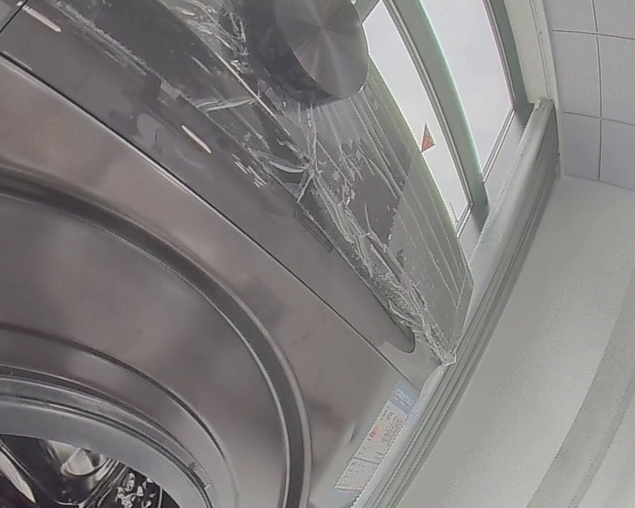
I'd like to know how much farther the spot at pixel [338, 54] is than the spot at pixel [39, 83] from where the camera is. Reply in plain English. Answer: Roughly 0.064m.
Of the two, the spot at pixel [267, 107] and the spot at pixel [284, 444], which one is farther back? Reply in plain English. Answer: The spot at pixel [284, 444] is the more distant one.
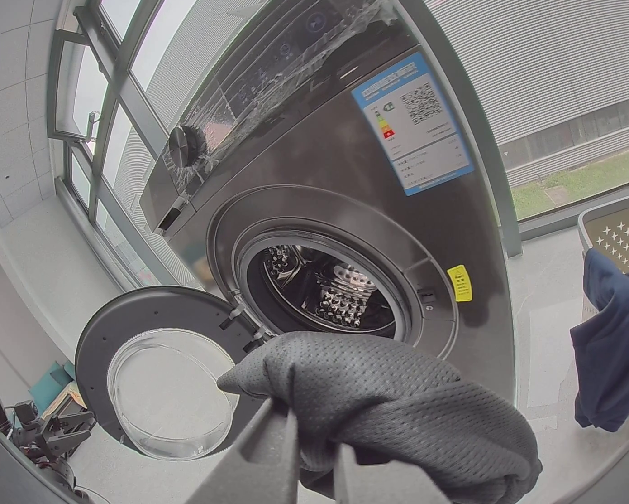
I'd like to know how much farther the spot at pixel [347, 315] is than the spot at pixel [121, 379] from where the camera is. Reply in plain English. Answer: Roughly 0.312m.
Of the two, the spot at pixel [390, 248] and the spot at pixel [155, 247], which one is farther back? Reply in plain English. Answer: The spot at pixel [155, 247] is the more distant one.
